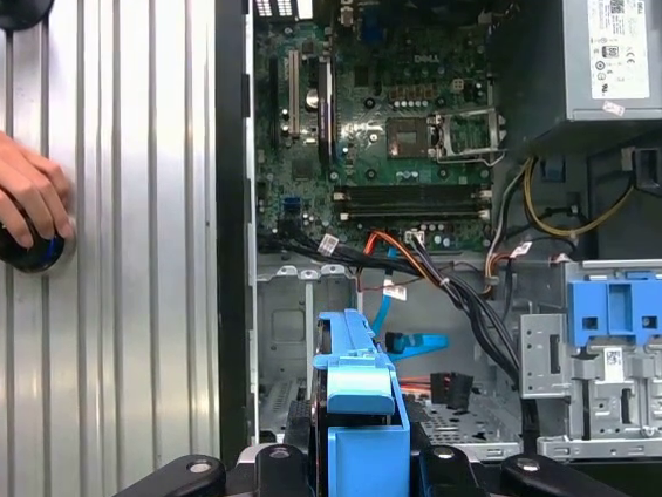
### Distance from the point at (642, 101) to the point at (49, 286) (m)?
0.579

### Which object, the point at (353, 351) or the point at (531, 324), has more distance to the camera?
point at (531, 324)

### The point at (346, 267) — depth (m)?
0.435

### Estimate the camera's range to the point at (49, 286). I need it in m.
0.497

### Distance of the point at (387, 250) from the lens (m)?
0.449

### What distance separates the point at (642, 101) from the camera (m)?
0.344

